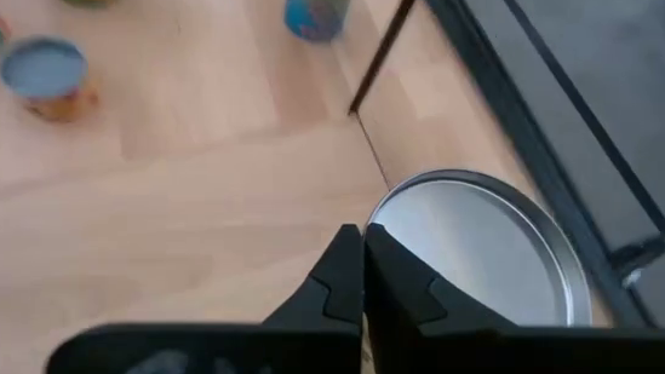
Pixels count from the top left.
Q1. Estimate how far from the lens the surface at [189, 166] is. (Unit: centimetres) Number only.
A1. 28.4

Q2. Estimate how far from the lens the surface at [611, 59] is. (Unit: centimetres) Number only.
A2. 173.9

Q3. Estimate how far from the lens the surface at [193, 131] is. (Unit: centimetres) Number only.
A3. 34.7

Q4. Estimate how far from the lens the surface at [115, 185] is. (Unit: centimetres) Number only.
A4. 26.6

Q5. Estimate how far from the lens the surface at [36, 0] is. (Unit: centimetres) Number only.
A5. 36.7

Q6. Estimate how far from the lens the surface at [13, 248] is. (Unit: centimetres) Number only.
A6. 23.7

